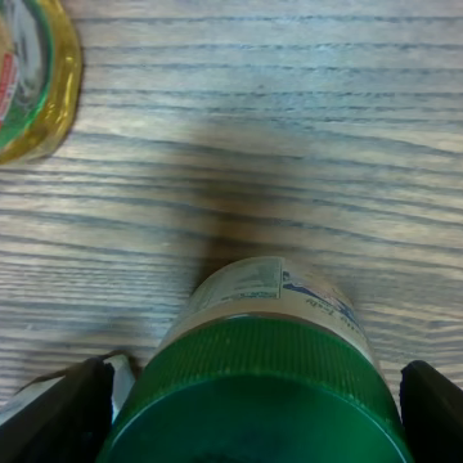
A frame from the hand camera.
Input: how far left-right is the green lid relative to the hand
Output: Close to 0.001 m to the left.
